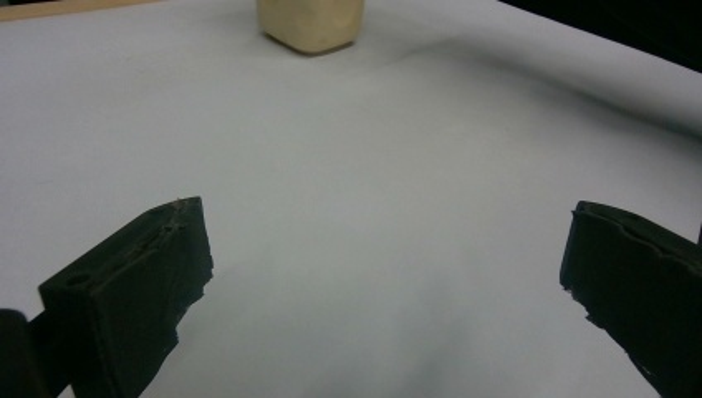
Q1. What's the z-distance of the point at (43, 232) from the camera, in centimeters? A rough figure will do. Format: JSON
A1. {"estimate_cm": 17}

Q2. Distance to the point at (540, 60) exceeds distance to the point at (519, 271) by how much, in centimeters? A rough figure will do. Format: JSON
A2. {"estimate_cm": 22}

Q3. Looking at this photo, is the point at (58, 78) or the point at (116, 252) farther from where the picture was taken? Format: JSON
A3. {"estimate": "point at (58, 78)"}

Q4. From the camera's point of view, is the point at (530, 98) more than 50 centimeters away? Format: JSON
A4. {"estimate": false}

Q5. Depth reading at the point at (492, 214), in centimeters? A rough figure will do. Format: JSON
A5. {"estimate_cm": 22}

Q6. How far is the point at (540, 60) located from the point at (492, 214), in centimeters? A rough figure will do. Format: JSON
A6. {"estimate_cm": 28}

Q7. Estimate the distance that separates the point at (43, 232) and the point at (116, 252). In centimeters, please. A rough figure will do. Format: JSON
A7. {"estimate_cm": 15}

